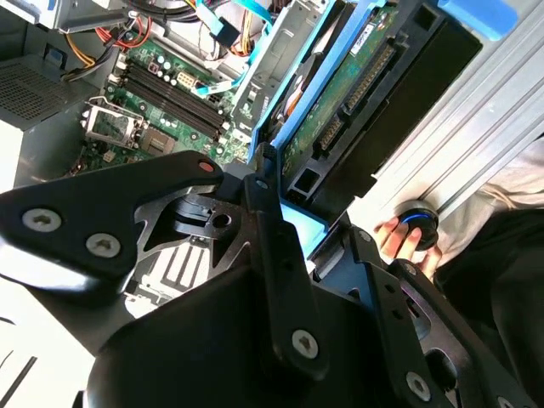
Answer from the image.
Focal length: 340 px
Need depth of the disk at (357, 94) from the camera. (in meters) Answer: 0.111 m
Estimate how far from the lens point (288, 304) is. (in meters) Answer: 0.072 m
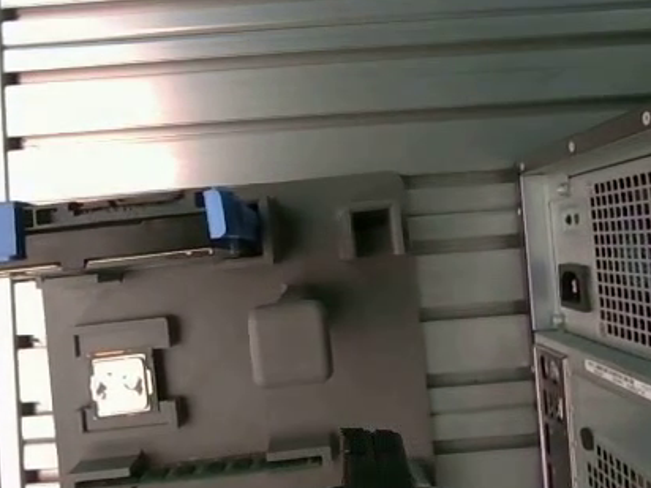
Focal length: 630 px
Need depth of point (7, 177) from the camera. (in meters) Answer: 0.375 m
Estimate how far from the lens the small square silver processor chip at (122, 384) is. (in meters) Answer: 0.355 m
